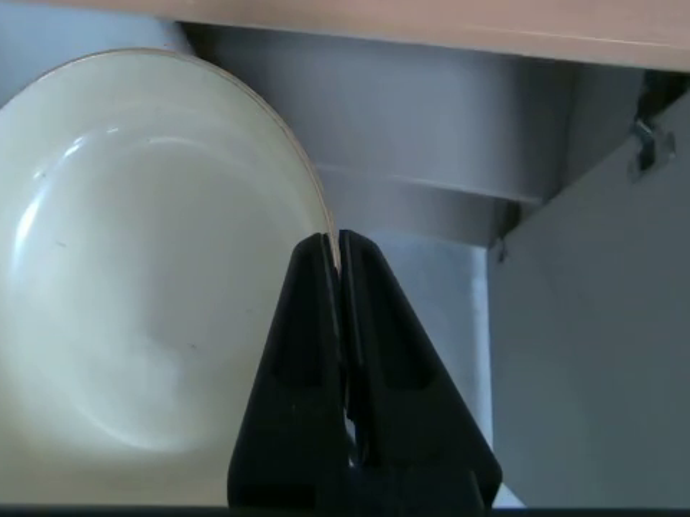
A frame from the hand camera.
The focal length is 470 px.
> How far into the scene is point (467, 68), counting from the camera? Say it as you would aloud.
sixty-three centimetres
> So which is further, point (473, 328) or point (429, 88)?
point (473, 328)
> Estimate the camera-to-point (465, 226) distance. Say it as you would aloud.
ninety-four centimetres
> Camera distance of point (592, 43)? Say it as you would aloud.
twenty-six centimetres
